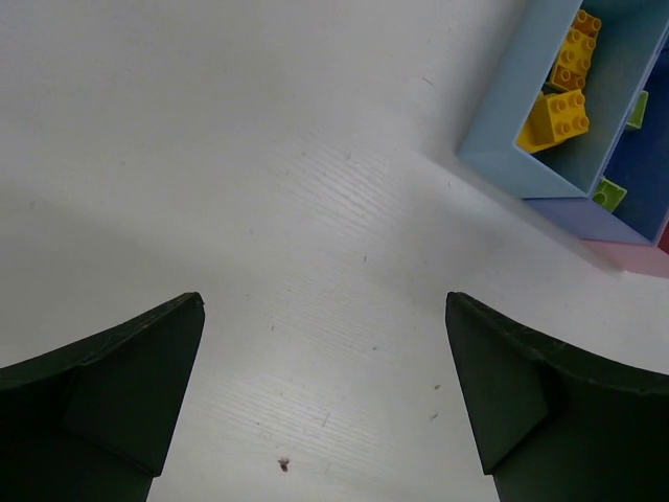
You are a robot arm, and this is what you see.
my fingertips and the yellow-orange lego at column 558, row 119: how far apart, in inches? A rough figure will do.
10 inches

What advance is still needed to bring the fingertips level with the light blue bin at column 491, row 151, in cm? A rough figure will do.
15 centimetres

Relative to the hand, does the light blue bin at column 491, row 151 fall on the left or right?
Right

